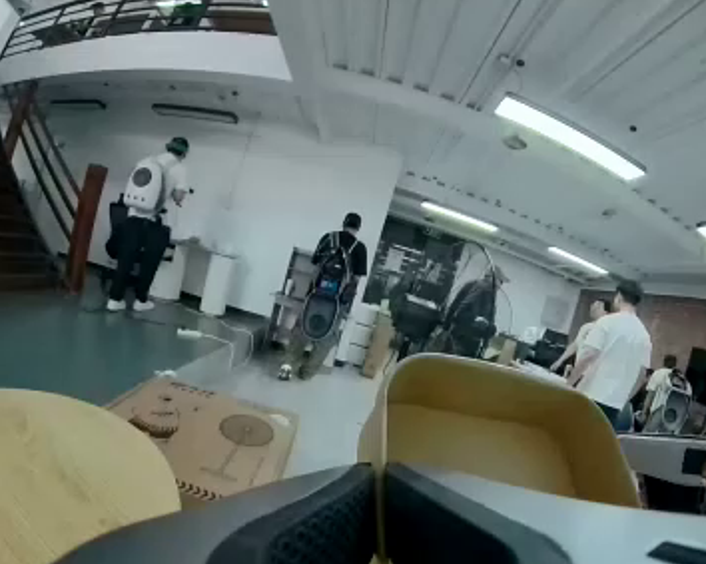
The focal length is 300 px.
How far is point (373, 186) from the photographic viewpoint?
150.32 inches

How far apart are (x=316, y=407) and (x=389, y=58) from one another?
2.952m

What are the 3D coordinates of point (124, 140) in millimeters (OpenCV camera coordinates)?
(-3221, -2085, 3611)

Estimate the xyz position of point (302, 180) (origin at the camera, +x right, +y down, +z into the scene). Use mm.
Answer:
(-644, -1296, 3771)

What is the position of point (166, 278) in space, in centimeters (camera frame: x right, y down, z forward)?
(-223.0, -9.1, 333.5)

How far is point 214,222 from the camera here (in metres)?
3.712

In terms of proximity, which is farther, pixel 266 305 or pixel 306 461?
pixel 266 305

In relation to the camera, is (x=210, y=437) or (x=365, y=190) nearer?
(x=210, y=437)

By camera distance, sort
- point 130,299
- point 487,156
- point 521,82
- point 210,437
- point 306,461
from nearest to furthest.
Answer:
point 210,437
point 306,461
point 521,82
point 130,299
point 487,156

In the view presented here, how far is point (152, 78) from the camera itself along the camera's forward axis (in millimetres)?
2632

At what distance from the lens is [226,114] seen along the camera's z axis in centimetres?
314.8

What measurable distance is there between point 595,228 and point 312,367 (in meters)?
4.369

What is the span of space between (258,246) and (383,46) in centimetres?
258.5

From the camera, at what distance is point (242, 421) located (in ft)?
4.189

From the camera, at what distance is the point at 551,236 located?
4404 millimetres

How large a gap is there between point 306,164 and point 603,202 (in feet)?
12.088

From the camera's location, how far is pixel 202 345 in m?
2.273

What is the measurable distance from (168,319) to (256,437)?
201.6 centimetres

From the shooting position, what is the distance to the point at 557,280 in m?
5.045

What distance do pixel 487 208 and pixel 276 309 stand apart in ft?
11.375

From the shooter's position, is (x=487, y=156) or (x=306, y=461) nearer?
(x=306, y=461)

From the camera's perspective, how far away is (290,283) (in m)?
3.729

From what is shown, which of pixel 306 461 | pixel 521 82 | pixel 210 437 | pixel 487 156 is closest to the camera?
pixel 210 437
